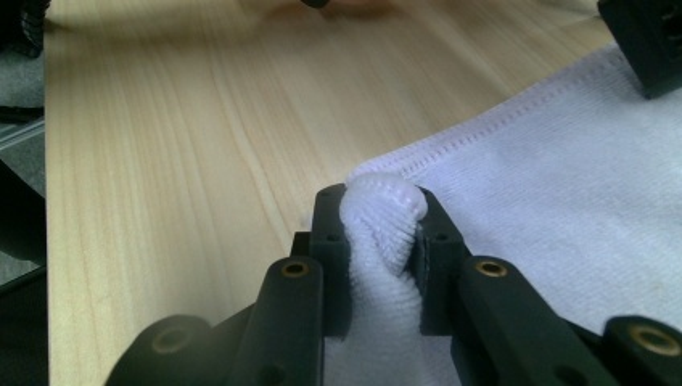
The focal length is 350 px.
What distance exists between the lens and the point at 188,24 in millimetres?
188

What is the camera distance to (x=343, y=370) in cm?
8.0

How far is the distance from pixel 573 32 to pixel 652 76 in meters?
0.05

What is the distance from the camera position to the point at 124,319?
0.386ft

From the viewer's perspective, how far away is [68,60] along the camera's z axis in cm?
18.8

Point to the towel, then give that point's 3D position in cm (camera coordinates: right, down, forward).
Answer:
(565,184), at (6.3, -0.2, 9.7)

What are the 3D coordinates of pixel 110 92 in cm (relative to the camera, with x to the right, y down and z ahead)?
(-11.4, -4.9, 17.1)

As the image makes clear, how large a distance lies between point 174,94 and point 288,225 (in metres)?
0.09

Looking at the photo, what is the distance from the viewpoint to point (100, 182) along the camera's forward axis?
146 millimetres

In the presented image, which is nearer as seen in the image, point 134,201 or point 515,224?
point 515,224

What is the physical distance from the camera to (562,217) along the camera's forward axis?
9.4 centimetres

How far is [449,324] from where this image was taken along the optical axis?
2.93 inches

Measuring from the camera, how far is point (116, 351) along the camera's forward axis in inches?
4.45

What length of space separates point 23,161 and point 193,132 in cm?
122.5

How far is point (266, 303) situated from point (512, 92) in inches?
5.11

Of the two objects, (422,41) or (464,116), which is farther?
(422,41)

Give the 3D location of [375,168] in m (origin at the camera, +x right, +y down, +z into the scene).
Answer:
(0.012, -0.008, 0.122)
